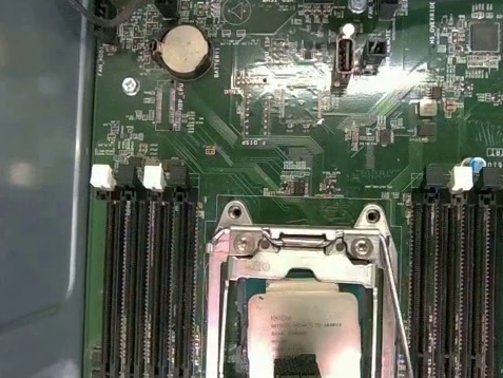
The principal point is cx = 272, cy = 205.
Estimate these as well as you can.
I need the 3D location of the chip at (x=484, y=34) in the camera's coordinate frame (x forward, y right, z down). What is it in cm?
(16.9, 8.6, -7.0)
